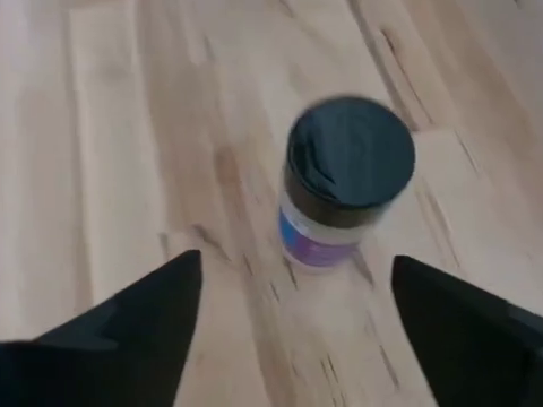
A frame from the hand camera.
**nearer the camera? the spot at pixel [346, 124] or the spot at pixel [169, 338]**
the spot at pixel [169, 338]

**Quick one: the spot at pixel [106, 176] or the spot at pixel [395, 137], which is farther out from the camera?**
the spot at pixel [106, 176]

**Which is farther out, the spot at pixel [381, 130] or the spot at pixel [531, 282]?**
the spot at pixel [531, 282]

